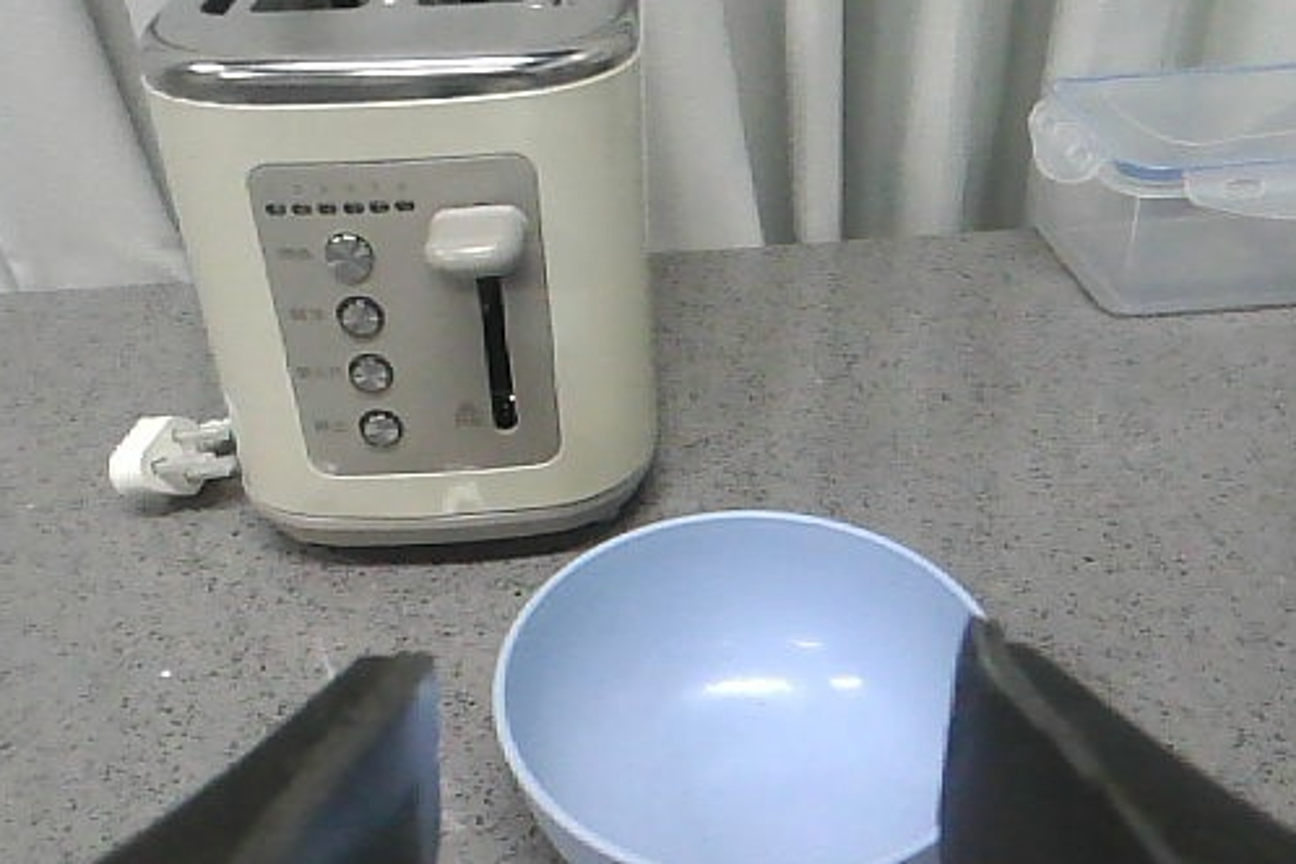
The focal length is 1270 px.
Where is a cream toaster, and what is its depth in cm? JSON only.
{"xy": [396, 89], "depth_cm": 35.8}
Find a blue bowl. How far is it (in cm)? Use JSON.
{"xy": [724, 688], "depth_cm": 38.5}
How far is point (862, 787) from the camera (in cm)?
35.8
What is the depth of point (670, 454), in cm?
51.2
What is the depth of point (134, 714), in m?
0.399
